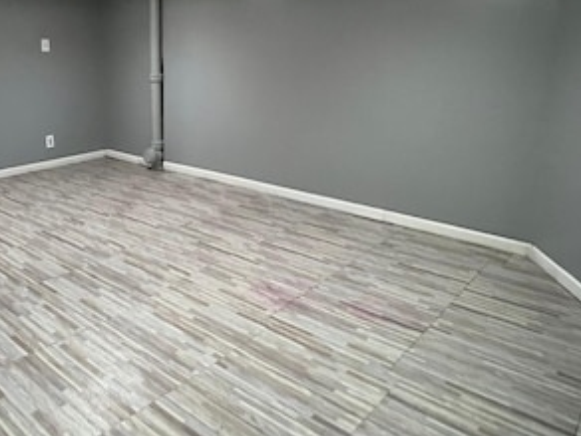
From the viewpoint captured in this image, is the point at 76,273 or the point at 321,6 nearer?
the point at 76,273

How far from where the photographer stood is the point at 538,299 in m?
3.37

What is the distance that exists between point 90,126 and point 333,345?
4566 mm

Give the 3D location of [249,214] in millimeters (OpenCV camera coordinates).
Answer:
(-413, -65, 4425)

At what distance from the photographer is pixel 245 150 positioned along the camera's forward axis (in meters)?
5.06

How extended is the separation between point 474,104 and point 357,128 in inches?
36.0

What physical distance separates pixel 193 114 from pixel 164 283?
278cm

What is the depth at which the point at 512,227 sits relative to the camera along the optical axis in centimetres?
397

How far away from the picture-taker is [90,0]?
5.35 meters

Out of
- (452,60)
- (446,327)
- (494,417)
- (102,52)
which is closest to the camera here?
(494,417)

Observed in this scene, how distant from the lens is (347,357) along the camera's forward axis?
2.58m

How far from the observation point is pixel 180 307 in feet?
9.19

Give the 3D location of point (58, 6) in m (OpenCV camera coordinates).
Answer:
(-2.73, -2.48, 4.99)

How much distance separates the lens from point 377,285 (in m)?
3.33

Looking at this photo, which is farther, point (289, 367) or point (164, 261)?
point (164, 261)

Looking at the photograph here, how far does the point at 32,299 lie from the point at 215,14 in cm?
345

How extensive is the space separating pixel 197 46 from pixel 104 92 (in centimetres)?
166

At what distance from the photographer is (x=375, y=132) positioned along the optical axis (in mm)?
4286

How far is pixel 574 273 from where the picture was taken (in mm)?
3486

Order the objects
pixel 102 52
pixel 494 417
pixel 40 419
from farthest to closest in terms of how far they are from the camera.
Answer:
pixel 102 52, pixel 494 417, pixel 40 419

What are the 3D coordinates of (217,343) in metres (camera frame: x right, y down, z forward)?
(-0.40, 0.60, 2.53)

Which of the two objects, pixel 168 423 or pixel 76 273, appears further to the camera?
pixel 76 273

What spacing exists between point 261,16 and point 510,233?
9.08 ft
